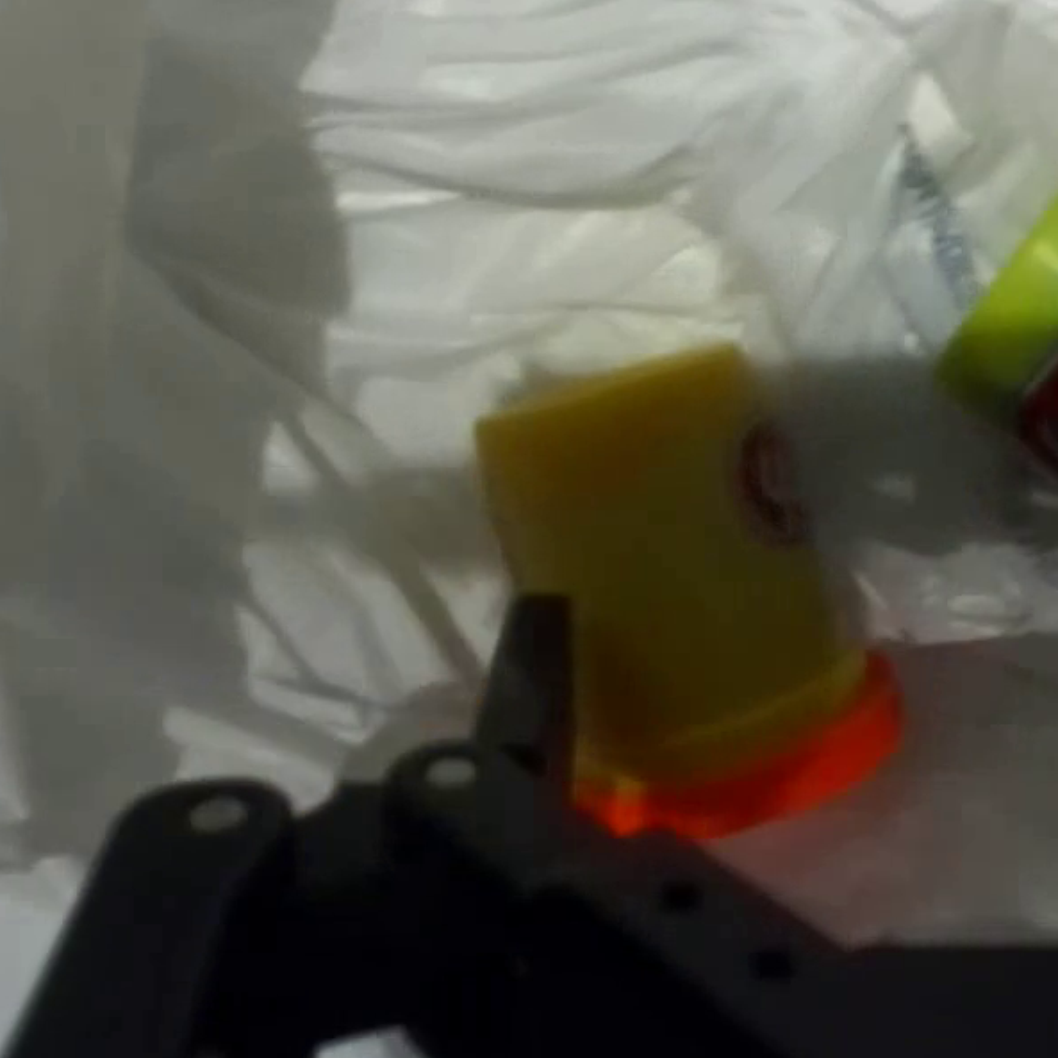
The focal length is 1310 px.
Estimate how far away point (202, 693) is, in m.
0.203
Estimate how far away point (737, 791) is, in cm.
16.0
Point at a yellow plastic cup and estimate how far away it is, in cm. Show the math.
Position in the image: (735, 700)
Endpoints: (623, 369), (758, 820)
Span in pixels = sqrt((758 - 623)^2 + (820 - 369)^2) = 471 px
True span: about 5.8 cm
Depth = focal length * true span / span in pixels = 1310 * 5.8 / 471 = 16.1 cm
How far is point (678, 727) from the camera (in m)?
0.159
